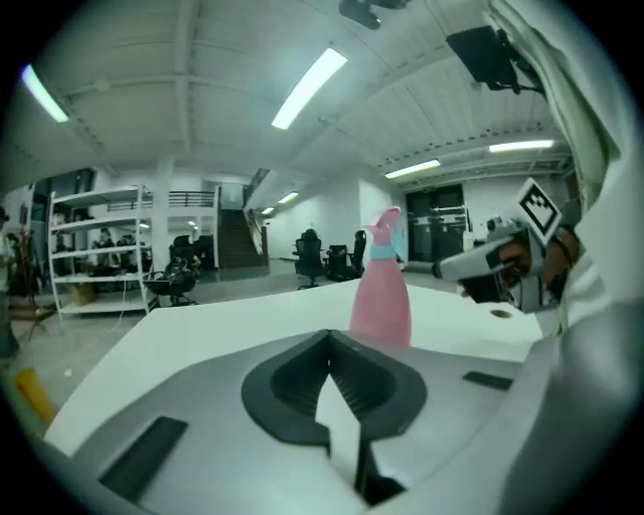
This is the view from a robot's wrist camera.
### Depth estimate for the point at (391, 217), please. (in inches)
6.7 in or so.

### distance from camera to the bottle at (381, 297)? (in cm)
It's 15.2 cm away.

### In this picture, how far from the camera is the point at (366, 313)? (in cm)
Maybe 15.9 cm.

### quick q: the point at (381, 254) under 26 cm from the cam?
yes

